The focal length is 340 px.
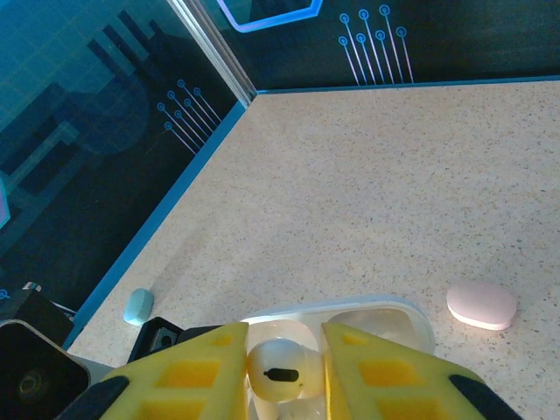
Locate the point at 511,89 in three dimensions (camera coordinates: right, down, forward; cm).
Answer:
(32.6, -17.5, 47.9)

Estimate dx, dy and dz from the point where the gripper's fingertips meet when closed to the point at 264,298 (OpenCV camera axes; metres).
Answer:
(-0.025, 0.085, 0.386)

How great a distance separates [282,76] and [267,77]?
4.7 cm

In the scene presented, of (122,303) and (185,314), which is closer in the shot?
(185,314)

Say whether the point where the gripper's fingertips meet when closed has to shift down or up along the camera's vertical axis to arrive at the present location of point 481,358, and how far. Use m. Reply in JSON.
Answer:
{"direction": "down", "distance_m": 0.102}

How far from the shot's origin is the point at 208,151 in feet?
2.647

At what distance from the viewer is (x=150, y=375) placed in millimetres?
64

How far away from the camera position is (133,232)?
2.484 ft

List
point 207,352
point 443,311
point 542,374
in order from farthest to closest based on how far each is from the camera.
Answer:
1. point 443,311
2. point 542,374
3. point 207,352

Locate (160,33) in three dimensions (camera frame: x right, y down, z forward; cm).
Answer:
(-25.4, -37.9, 71.5)

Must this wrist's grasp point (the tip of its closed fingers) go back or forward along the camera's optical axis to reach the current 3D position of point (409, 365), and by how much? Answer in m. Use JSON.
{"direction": "back", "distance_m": 0.025}

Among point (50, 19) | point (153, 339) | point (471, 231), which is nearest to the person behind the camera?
point (153, 339)

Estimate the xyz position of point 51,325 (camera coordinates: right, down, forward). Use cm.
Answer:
(-7.9, 3.8, 11.7)

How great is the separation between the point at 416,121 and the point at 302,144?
202mm

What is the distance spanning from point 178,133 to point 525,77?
0.661 m

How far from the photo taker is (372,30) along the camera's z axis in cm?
56.8

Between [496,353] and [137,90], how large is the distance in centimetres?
73.9

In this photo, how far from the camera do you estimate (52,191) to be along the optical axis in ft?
2.062

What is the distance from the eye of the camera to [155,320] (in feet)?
0.533

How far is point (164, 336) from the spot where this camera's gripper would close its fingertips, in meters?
0.090

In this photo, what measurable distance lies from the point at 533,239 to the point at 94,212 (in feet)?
2.381

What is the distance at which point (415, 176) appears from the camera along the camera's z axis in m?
0.475

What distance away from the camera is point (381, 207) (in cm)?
47.2

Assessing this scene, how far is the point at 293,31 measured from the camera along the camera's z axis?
65.6 cm

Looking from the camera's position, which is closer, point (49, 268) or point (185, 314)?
point (185, 314)

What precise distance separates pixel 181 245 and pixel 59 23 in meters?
0.439

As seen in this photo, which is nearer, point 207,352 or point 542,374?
point 207,352
